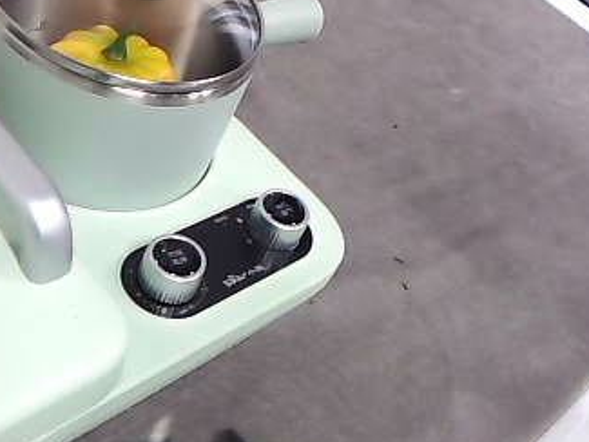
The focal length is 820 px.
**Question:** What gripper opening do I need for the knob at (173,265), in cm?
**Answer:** Approximately 3.3 cm.

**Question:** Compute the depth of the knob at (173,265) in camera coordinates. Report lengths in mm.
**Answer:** Somewhere near 430 mm.

